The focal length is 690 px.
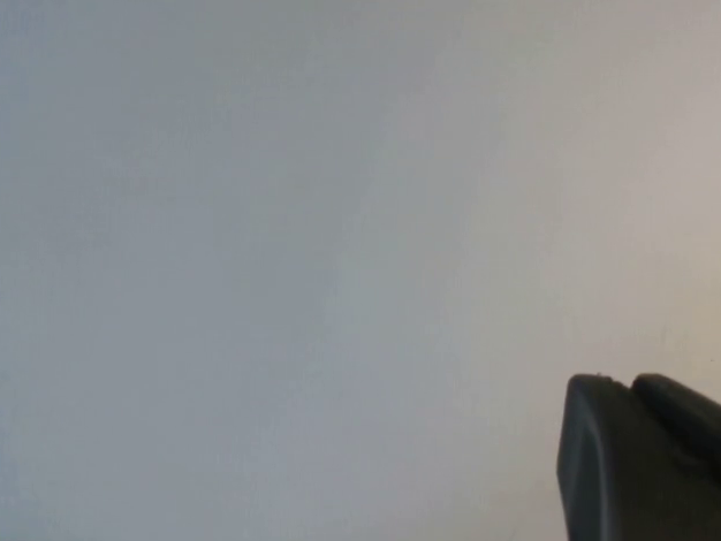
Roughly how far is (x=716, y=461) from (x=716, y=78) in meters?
0.61

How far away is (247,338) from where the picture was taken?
56.1cm

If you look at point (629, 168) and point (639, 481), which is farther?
point (629, 168)

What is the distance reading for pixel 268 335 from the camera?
1.851ft

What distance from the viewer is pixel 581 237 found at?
608mm

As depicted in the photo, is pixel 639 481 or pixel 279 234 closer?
pixel 639 481

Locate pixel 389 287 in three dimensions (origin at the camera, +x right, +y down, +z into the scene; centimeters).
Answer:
(2.4, 1.4, 57.8)

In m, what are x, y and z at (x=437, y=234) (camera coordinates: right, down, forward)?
(0.064, -0.030, 0.577)

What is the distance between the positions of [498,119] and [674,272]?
0.22 meters

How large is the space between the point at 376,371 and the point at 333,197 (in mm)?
155

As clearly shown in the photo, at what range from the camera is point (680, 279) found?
0.64 m

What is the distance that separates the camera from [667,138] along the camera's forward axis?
60.5 cm

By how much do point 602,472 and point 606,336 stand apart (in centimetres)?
59.2

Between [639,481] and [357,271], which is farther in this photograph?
[357,271]

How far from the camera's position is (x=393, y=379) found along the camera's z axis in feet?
1.97

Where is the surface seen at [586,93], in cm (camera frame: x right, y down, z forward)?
(18.6, -14.5, 57.8)

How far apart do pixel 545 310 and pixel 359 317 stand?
168mm

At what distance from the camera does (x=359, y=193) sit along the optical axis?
1.815ft

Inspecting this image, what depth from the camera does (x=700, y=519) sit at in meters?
0.07

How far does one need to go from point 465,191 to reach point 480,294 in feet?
0.30

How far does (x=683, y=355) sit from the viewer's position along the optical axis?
0.66m
